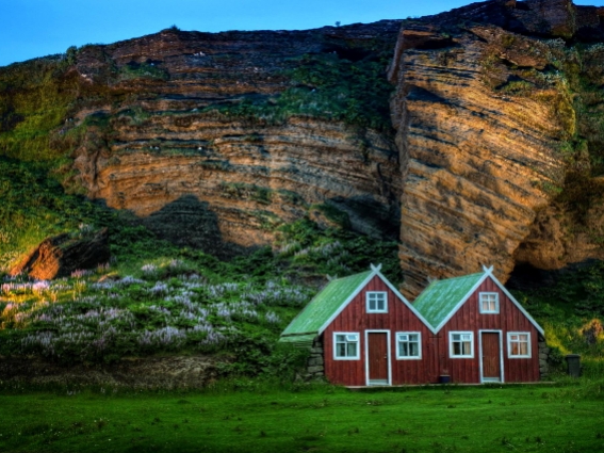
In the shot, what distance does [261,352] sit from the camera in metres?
40.4

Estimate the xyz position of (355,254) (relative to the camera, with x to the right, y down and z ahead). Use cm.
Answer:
(374, 194, 5977)

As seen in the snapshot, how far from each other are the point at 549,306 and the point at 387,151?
2053cm

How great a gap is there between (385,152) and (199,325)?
3100cm

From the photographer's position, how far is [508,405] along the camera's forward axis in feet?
96.8

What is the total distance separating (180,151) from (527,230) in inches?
1199

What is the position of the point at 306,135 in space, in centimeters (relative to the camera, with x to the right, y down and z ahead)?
(35, -741, 6979)

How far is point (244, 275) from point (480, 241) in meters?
16.6

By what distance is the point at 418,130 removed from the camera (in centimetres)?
5873

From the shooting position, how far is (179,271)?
5780 cm

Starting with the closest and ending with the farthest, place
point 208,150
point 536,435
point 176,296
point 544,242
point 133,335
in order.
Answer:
point 536,435 < point 133,335 < point 176,296 < point 544,242 < point 208,150

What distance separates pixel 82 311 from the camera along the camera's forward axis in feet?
146

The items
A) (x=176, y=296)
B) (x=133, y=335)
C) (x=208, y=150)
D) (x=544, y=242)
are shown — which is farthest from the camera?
(x=208, y=150)

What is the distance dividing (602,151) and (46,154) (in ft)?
155

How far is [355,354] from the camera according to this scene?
41.1m

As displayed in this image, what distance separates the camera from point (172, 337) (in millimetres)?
40386

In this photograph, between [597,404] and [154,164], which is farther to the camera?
[154,164]

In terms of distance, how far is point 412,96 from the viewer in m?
60.3

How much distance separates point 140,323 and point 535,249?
98.8ft

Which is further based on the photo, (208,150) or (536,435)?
(208,150)

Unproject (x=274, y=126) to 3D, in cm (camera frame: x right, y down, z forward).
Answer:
(-230, -833, 7101)

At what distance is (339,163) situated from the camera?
225 feet
